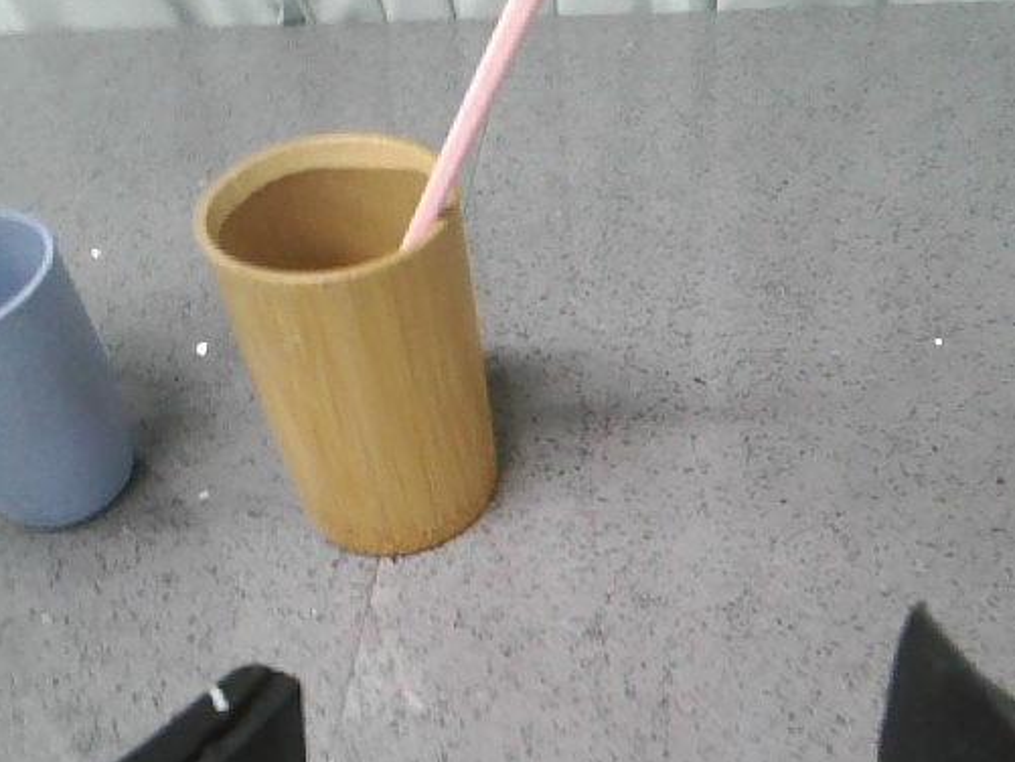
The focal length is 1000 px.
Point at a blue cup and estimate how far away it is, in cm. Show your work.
Position in the image: (29, 426)
Opposite edges: (30, 219), (30, 525)
Size in the image = 525 − 219 = 306 px
Actual size ≈ 11.9 cm
Distance from the camera = focal length × actual size ÷ size in the image = 1000 × 11.9 ÷ 306 = 38.9 cm
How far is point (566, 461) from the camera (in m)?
0.41
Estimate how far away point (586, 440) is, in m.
0.42
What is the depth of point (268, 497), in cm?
40.8
